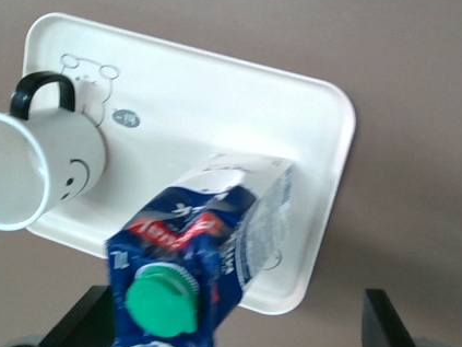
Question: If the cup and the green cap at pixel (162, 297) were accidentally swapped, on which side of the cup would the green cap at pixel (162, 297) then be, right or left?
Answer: left

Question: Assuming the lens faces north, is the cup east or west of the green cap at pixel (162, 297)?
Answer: west

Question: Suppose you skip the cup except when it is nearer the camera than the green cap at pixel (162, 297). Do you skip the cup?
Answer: yes

